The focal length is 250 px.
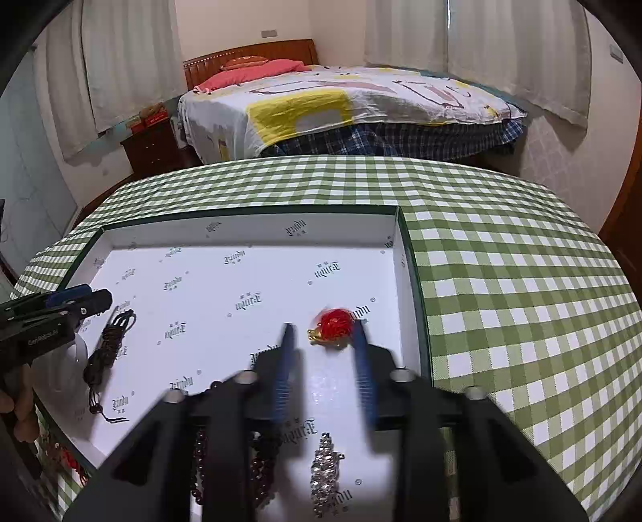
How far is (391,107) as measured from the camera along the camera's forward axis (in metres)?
0.494

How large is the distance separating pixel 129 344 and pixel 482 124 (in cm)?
114.5

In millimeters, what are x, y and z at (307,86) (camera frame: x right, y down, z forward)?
(-43, -463, 500)

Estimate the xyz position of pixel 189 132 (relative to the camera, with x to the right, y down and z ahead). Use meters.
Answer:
(-0.938, -0.944, 1.329)

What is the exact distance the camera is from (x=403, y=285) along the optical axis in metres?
0.144

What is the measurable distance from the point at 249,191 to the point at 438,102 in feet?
2.289

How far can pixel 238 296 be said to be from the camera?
0.167 m

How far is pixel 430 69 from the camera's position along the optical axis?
3.652 feet

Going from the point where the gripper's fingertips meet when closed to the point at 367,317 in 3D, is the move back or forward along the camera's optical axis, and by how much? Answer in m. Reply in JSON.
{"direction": "forward", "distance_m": 0.020}

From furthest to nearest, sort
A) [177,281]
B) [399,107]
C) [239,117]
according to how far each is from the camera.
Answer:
[399,107] → [239,117] → [177,281]

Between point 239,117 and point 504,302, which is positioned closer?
point 504,302

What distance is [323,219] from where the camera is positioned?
0.180 meters

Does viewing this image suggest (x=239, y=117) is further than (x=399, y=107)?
No

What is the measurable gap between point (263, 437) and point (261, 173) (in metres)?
0.335

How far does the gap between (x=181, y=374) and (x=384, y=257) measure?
0.541 feet

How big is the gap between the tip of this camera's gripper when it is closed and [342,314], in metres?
0.015

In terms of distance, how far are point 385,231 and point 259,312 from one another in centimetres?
10.8

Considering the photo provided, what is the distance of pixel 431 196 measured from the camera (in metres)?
0.256

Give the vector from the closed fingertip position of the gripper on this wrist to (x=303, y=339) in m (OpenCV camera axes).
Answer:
(-0.014, 0.006, 0.013)

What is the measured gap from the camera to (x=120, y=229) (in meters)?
0.207

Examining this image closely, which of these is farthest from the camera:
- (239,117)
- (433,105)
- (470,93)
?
(470,93)

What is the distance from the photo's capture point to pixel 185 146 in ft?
5.840

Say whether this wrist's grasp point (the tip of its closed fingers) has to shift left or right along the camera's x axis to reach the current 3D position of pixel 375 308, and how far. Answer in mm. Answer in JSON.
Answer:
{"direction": "right", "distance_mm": 31}

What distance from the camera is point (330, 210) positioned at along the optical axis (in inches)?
6.92

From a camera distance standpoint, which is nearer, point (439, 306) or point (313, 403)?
point (313, 403)

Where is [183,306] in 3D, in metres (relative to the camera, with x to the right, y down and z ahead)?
(-0.107, 0.029, 0.163)

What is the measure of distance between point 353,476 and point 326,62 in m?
2.912
